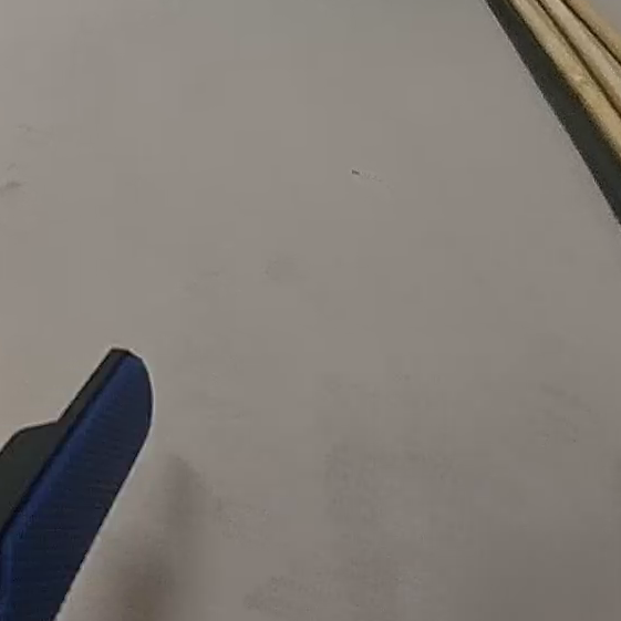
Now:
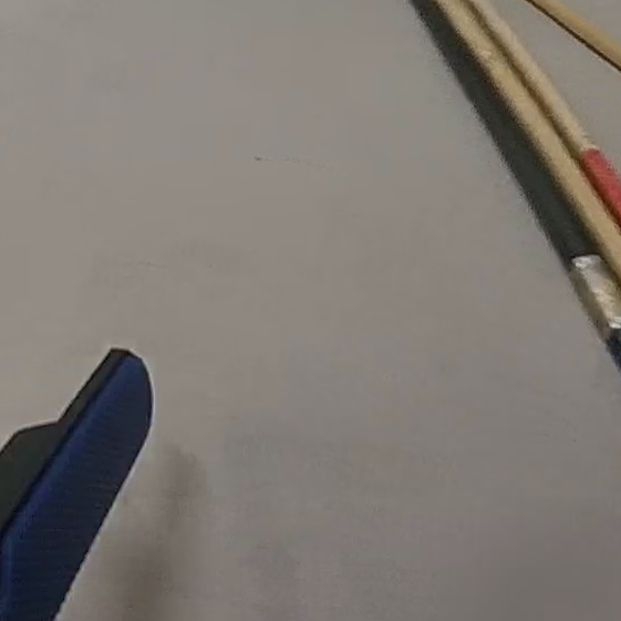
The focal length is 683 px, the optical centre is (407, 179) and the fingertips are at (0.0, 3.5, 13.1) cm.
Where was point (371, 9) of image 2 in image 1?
[456, 27]
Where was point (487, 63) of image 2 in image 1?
[579, 88]
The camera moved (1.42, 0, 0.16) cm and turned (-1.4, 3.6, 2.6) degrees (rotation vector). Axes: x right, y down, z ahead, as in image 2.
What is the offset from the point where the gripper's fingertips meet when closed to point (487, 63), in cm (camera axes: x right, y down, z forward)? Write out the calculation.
In image 1: (579, 88)
Lens distortion: too large to triangulate
Depth by eye ≈ 20.7 cm
Right of the camera = (x - centre x) × depth / focal length = (487 - 407) × 20.7 / 683 = 2.4 cm
Down from the camera = (y - centre y) × depth / focal length = (63 - 179) × 20.7 / 683 = -3.5 cm
From the fingertips = (right, down, depth) - fingertips = (2.4, -3.5, 20.7) - (0.0, 3.5, 13.1) = (2.4, -7.0, 7.6) cm
Between the fingers? no
